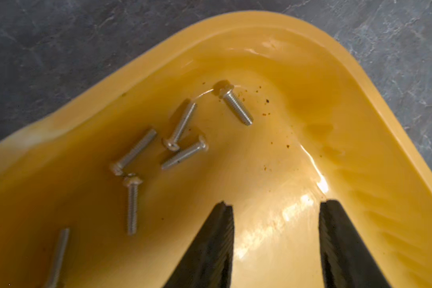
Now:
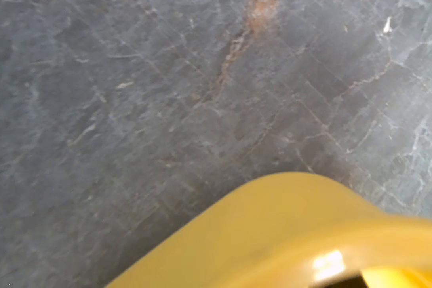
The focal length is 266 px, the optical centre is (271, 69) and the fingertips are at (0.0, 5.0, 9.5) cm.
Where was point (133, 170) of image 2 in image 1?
[140, 49]
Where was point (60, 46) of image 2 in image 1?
out of view
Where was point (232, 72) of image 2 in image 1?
out of view
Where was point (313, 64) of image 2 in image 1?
out of view
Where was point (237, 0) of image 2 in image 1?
out of view
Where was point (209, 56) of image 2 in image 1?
out of view
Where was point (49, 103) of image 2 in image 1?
out of view
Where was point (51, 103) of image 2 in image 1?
out of view
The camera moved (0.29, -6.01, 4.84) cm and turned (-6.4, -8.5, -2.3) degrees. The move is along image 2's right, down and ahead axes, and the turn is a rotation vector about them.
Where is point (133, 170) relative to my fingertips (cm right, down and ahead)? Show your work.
Same point in image 1: (140, 49)
Lens distortion: small
Corrected for the turn = (140, 49) rotated by (6.4, 8.5, 2.3) degrees = (186, 16)
Parallax in y = 16 - 170 = -154 px
Pixels from centre = 16 - 69 = -53 px
Depth = (focal length * move down - pixels from centre * move ahead) / parallax = (266 * (-6.01) - (-53) * 4.84) / (-154) = (-1598.66 - (-256.52)) / (-154) = -1342.14 / (-154) = 8.7 cm
Right of the camera ≈ -4.5 cm
Down from the camera ≈ 3.1 cm
From the fingertips = (right, down, depth) - fingertips = (-4.5, 3.1, 8.7) - (0.0, 5.0, 9.5) = (-4.5, -1.9, -0.8) cm
Between the fingers? no
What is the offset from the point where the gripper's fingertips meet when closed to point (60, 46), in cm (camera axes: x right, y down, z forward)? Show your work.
Same point in image 1: out of view, so can't triangulate
Estimated depth ≈ 8.8 cm
Right of the camera = (x - centre x) * depth / focal length = (60 - 271) * 8.8 / 266 = -7.0 cm
Down from the camera = (y - centre y) * depth / focal length = (46 - 69) * 8.8 / 266 = -0.8 cm
From the fingertips = (right, down, depth) - fingertips = (-7.0, -0.8, 8.8) - (0.0, 5.0, 9.5) = (-7.0, -5.8, -0.7) cm
Between the fingers? no
